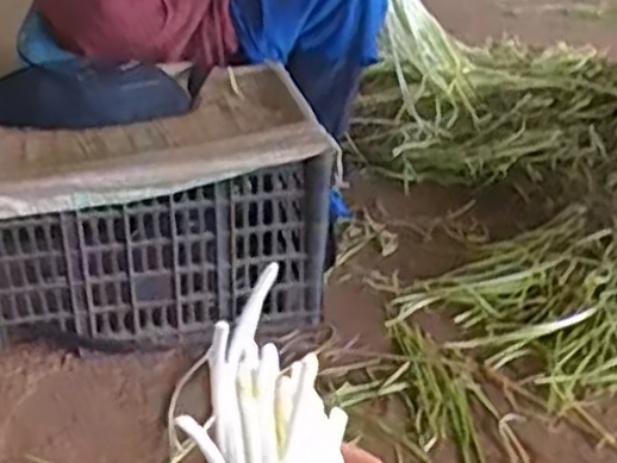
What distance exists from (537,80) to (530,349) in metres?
0.75

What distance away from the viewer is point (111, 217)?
115.5cm

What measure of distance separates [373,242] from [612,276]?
387 mm

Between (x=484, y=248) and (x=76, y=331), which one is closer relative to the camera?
(x=76, y=331)

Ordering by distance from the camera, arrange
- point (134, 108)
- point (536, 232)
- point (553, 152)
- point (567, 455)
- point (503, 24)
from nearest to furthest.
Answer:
point (567, 455), point (134, 108), point (536, 232), point (553, 152), point (503, 24)

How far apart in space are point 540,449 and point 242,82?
686 mm

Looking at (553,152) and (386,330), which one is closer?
(386,330)

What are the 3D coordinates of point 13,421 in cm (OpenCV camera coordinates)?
(-37.3, 24.1, 109.9)

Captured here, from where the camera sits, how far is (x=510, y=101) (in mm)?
1842

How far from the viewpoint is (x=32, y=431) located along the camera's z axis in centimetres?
110.0

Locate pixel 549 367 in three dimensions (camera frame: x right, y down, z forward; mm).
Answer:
(341, 193, 1292)

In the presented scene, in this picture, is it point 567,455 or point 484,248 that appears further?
point 484,248

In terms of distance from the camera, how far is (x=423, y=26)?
184.4 cm

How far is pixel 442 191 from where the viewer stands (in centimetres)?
175.7

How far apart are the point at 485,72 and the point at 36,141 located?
3.323ft

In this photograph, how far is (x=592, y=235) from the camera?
144.0cm

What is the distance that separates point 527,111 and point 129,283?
965 millimetres

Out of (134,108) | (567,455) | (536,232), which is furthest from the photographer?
(536,232)

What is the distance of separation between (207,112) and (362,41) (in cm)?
37.3

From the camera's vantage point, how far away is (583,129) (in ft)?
5.82

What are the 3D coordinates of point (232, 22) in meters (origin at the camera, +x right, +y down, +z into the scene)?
(-0.127, -0.350, 1.514)

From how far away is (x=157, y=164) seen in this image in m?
1.16

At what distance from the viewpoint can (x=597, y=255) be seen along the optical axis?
55.39 inches
